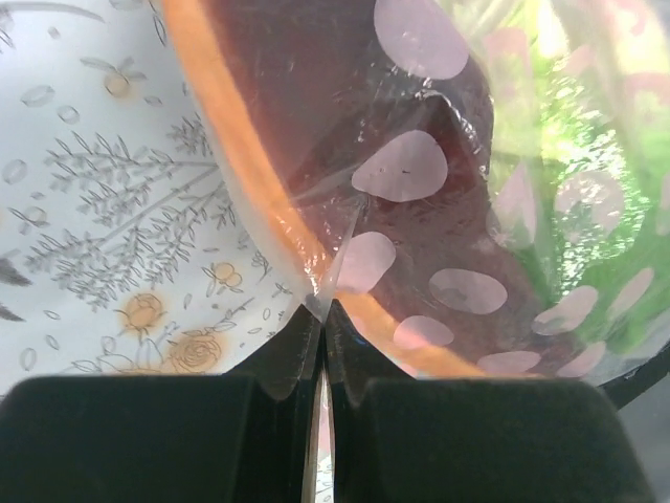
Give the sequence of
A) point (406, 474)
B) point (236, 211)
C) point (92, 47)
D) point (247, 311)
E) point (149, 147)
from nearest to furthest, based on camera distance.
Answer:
point (406, 474) → point (92, 47) → point (149, 147) → point (236, 211) → point (247, 311)

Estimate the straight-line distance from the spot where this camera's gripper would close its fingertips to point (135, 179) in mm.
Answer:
104

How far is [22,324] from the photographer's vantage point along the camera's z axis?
18.8 centimetres

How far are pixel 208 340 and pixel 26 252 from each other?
96mm

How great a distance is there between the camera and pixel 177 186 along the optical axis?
190 mm

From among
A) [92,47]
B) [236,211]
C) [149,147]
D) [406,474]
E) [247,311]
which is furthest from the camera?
[247,311]

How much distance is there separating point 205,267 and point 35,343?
0.283 ft

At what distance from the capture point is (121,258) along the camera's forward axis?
0.634ft

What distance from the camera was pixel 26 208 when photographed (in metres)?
0.170

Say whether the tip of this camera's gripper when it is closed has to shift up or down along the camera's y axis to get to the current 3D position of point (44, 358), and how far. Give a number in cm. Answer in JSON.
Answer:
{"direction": "down", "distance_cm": 3.2}

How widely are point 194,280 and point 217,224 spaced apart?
32 millimetres

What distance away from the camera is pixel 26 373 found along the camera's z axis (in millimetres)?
197

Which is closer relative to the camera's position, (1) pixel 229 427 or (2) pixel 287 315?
(1) pixel 229 427

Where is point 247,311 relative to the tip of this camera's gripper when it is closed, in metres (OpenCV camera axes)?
(-0.043, 0.014, 0.082)

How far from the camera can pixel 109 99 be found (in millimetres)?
167

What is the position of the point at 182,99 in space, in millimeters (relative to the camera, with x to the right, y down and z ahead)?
(-63, -68, 177)

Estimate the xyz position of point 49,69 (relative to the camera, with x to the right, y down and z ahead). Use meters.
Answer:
(-0.106, -0.071, 0.156)

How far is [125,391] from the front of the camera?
0.106ft

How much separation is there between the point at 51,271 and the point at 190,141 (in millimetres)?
86

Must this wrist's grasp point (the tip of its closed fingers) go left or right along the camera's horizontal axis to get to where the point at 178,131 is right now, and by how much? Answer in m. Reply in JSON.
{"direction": "left", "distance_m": 0.064}

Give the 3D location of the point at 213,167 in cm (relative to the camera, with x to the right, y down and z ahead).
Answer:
(-5.4, -4.2, 19.3)

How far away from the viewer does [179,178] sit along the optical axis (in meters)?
0.189

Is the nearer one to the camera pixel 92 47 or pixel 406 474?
pixel 406 474

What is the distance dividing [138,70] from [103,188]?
52 millimetres

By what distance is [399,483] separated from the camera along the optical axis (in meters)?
0.028

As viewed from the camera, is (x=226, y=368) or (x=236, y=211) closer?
(x=236, y=211)
